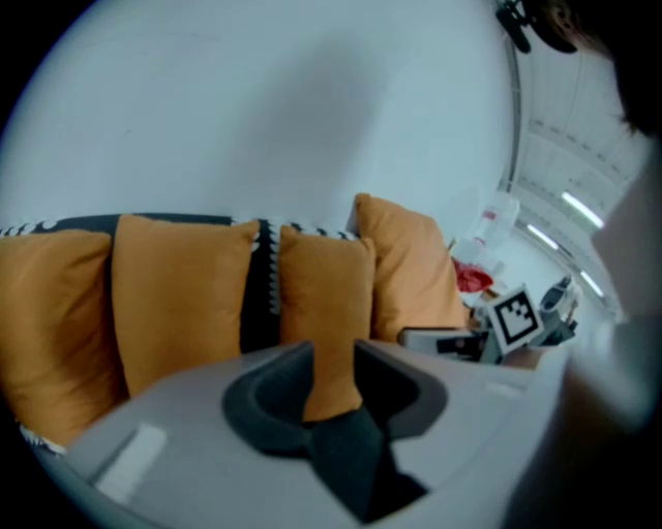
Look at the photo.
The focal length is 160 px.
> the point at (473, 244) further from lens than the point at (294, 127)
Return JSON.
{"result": true}
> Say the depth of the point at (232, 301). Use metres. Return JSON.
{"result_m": 0.148}
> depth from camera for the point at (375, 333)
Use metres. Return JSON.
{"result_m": 0.333}
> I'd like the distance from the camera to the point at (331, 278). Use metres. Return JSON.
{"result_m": 0.229}
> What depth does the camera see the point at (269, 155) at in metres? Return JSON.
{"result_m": 0.221}
